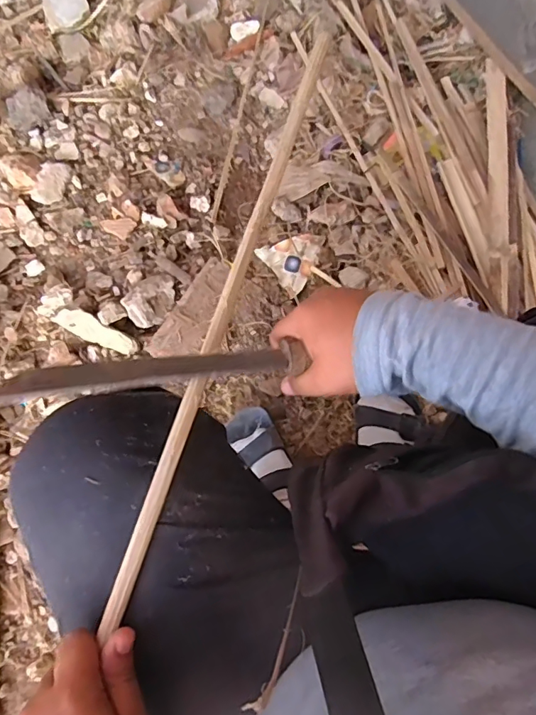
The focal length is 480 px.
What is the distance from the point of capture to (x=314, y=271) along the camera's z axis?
2.698ft

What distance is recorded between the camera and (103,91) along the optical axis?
0.95 m

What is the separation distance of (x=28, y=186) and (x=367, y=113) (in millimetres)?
633

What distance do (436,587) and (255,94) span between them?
3.000ft

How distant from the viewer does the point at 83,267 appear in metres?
0.86

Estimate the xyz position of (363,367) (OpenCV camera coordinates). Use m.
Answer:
(0.071, 0.008, 0.355)

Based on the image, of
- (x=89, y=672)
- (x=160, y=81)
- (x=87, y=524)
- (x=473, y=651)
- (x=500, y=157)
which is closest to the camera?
(x=473, y=651)

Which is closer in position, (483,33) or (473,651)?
(473,651)

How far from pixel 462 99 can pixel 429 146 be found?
0.320 feet

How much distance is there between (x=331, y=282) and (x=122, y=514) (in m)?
0.57

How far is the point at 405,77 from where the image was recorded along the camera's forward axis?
3.017 ft

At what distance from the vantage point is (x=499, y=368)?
0.31m

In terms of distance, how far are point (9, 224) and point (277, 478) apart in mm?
653

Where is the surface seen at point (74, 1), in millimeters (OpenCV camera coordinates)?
(-382, -703, 959)

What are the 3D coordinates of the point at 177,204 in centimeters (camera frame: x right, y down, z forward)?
(-16.8, -28.5, 89.8)

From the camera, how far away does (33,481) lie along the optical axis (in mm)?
360

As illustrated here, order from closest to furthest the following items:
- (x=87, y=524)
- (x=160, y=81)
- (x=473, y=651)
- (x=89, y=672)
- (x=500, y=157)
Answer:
(x=473, y=651), (x=89, y=672), (x=87, y=524), (x=500, y=157), (x=160, y=81)

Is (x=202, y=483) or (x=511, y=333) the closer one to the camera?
(x=511, y=333)

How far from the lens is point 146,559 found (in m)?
0.35

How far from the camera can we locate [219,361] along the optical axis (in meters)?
0.39

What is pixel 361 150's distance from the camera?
0.86 m

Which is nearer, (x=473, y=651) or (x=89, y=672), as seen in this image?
(x=473, y=651)

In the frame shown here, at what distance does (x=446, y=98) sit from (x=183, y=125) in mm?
495
